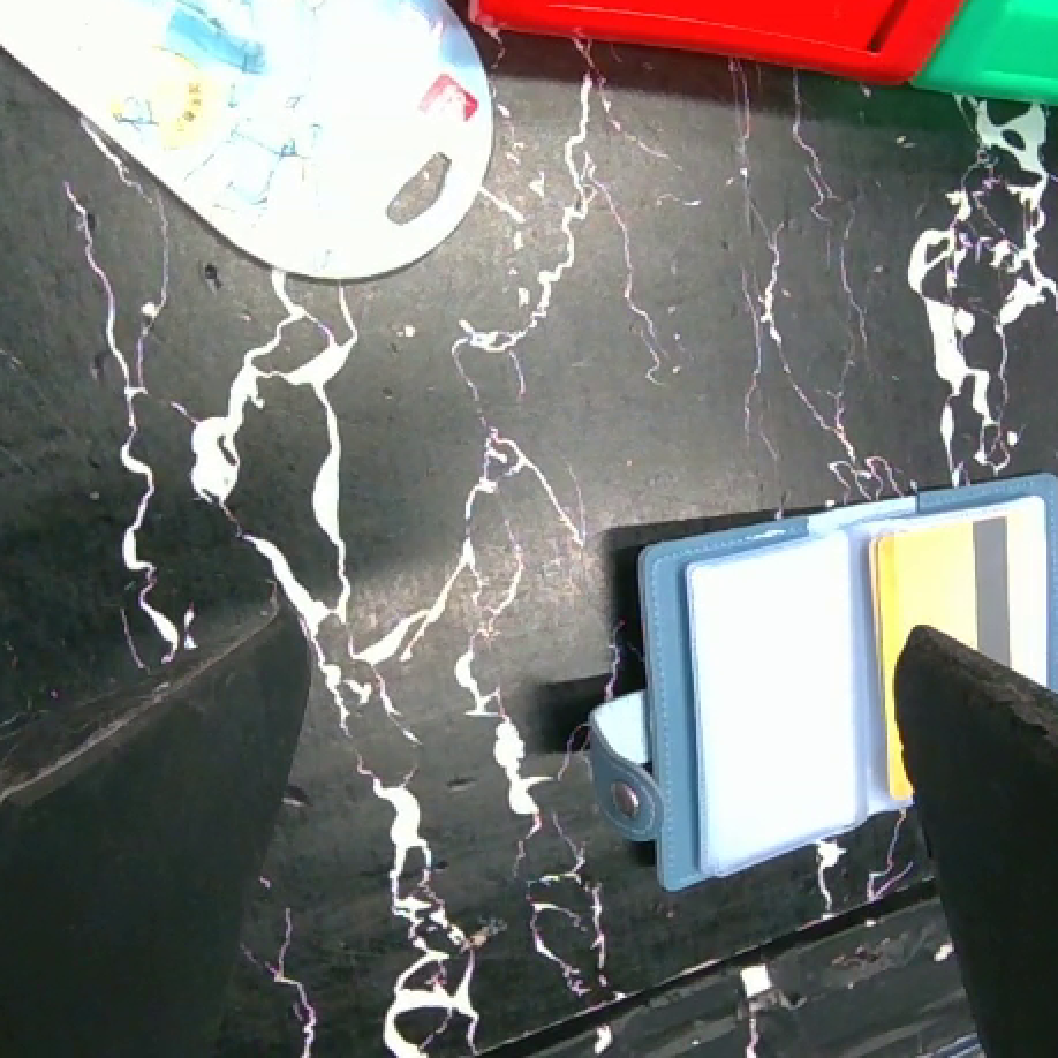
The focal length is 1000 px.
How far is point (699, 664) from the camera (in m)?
0.278
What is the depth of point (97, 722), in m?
0.098
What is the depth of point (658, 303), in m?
0.279
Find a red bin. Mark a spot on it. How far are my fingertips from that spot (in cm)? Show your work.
Where the fingertips would meet: pixel (593, 633), depth ≈ 14.9 cm
Red bin: pixel (826, 10), depth ≈ 24.3 cm
Forward = object depth − fingertip depth = 24.3 − 14.9 = 9.4 cm
Right of the fingertips ≈ 5.6 cm
Down from the fingertips ≈ -14.1 cm
Total distance = √(forward² + right² + down²) = √(9.4² + 5.6² + (-14.1)²) = 17.8 cm
